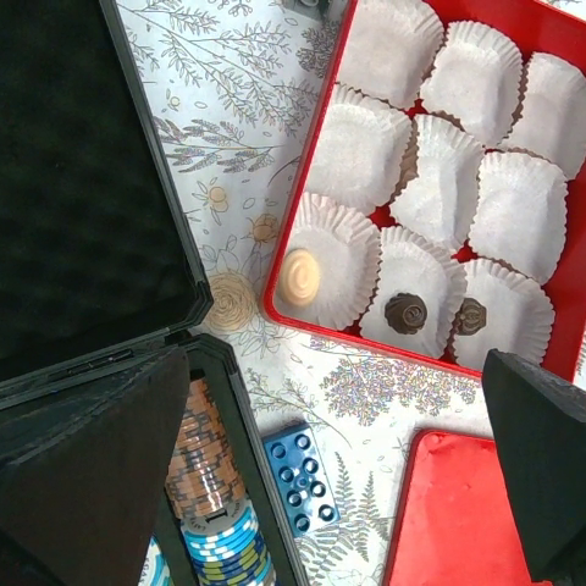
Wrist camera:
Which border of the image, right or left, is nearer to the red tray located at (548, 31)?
right
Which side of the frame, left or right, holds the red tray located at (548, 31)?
right
